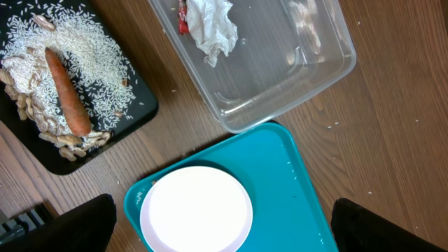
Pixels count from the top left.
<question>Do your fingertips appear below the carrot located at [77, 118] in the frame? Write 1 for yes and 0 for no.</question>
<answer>1</answer>
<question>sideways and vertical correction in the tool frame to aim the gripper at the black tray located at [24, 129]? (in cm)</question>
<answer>28.9 left / 7.3 down</answer>
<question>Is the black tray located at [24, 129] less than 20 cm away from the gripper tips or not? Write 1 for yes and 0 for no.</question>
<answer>0</answer>
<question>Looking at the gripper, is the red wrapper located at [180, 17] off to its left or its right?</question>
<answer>left</answer>
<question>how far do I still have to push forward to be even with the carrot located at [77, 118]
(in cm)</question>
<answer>21.5</answer>
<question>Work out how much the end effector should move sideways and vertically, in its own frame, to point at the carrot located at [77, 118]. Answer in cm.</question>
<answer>20.5 left / 5.6 down</answer>
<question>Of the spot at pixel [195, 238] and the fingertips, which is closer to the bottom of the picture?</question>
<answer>the spot at pixel [195, 238]</answer>
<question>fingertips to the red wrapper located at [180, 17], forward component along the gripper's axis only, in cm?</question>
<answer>27.3</answer>
